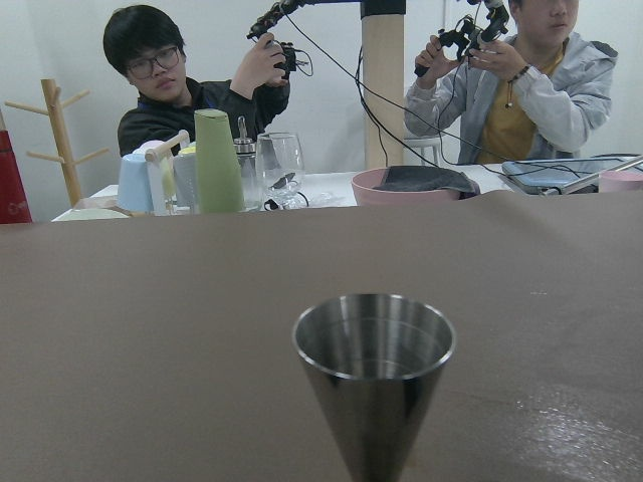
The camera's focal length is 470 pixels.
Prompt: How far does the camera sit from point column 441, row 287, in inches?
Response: Around 16 in.

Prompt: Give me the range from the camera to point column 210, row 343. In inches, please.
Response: Approximately 14 in.

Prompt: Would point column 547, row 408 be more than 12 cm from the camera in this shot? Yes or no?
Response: Yes

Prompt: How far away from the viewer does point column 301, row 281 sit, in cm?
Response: That's 44 cm.

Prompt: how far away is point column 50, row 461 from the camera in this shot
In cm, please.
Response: 25 cm from the camera.

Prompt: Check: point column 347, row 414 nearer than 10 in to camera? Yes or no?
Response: Yes

